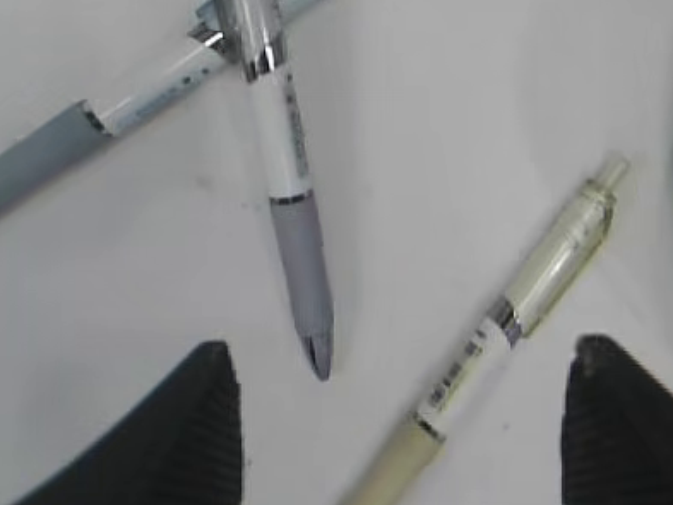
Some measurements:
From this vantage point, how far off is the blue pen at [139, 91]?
8.5 in.
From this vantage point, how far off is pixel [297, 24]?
8.9 in.
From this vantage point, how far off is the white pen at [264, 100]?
8.4 in.
